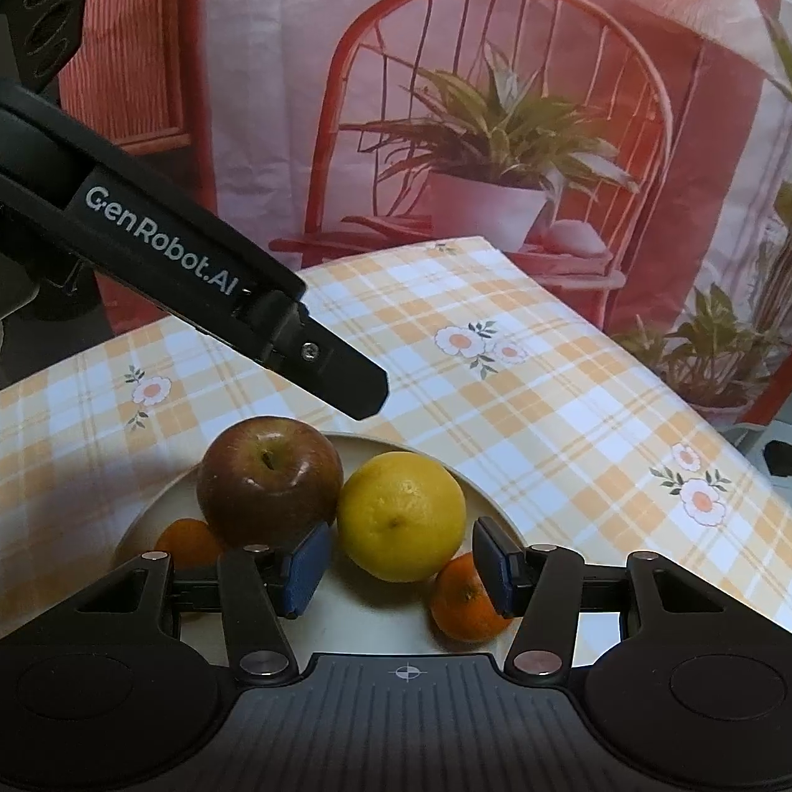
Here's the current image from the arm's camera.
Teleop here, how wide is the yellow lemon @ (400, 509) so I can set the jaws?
~2.1 inches

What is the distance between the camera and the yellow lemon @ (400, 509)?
~6.9 inches

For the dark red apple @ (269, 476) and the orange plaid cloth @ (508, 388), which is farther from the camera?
the orange plaid cloth

